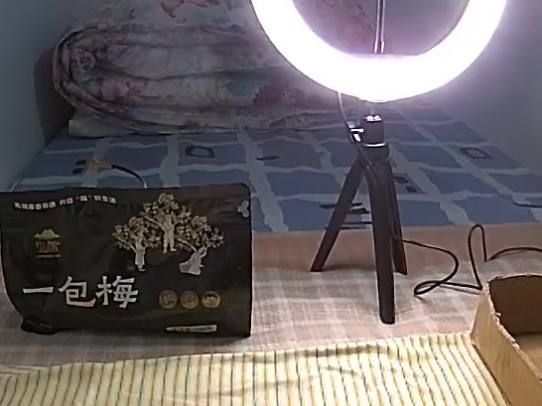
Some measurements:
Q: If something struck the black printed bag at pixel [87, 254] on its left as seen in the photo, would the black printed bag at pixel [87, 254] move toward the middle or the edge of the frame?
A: the middle
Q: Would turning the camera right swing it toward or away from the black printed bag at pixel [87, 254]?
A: away from
